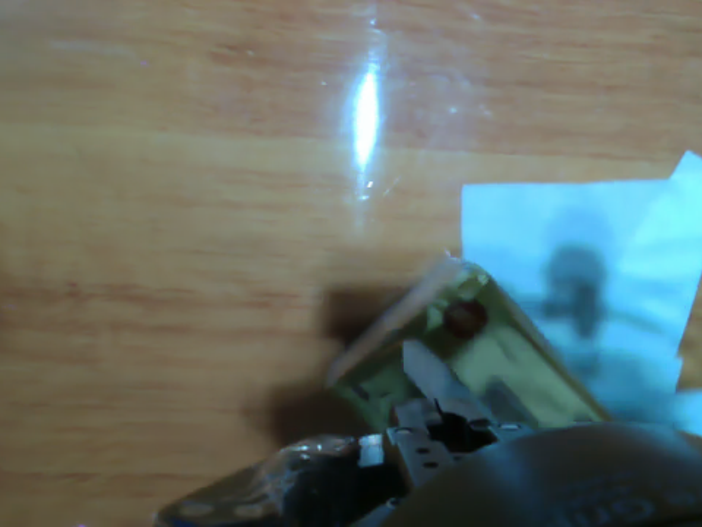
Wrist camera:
i need the depth for the surface at (x=585, y=236)
Measure in centimetres.

34.1 centimeters.

please estimate depth for the surface at (x=126, y=95)
Measure in centimetres.

34.0 centimeters.

Estimate the camera's range to the surface at (x=180, y=407). Measure in centimetres.

35.9 centimeters.

How much distance separates the camera from the surface at (x=100, y=199) (centimetres)?

34.6 centimeters.

How much distance lies between the surface at (x=126, y=95) and the surface at (x=180, y=407), point to point (centimetres)?

16.8 centimeters.

From the camera, how far is the surface at (x=696, y=293) (centimetres)?

34.6 centimeters.

How far away does the surface at (x=40, y=333) sit from the point where this was shot (centimetres)?

35.5 centimeters.

For this image, is the surface at (x=603, y=226) less than 70 centimeters away from the camera?

Yes.

